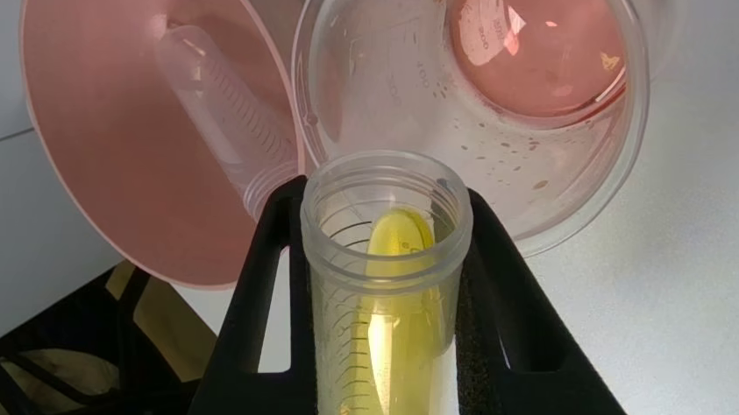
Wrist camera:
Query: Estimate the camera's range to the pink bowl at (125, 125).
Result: about 27.9 centimetres
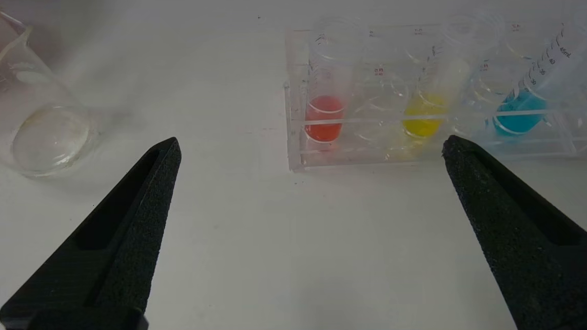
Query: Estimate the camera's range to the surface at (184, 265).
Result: about 24.4 centimetres
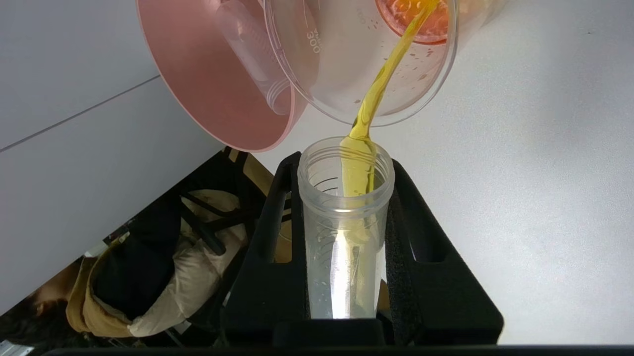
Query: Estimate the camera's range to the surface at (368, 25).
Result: about 22.8 centimetres
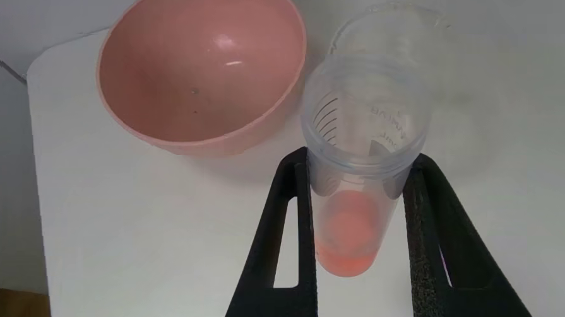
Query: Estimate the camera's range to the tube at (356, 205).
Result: about 11.8 centimetres
